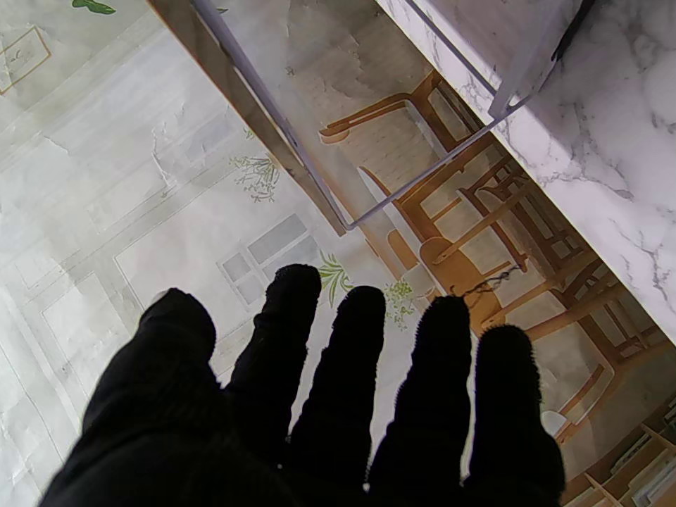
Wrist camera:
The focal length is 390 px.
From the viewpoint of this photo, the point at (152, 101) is 67.0 centimeters away.
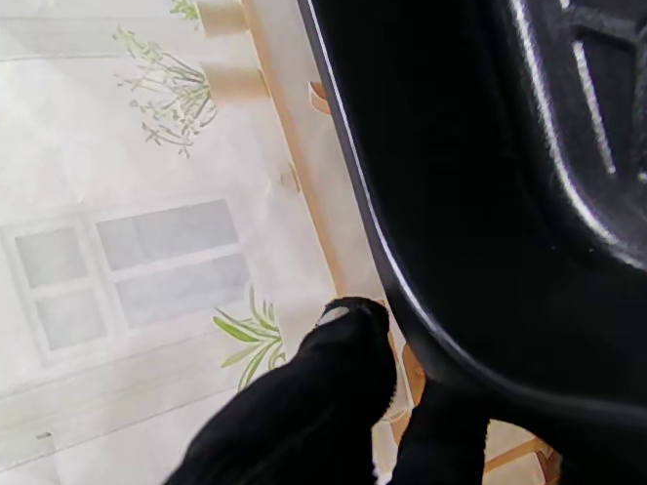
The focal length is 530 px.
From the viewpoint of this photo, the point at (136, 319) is 39.7 centimeters away.
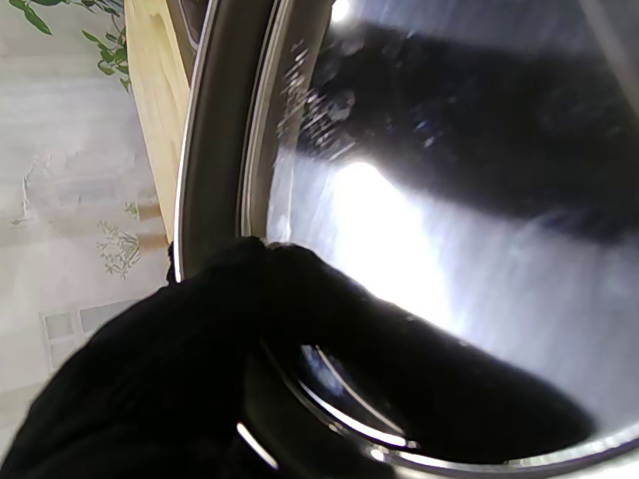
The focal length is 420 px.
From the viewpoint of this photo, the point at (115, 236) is 67.2 centimeters away.
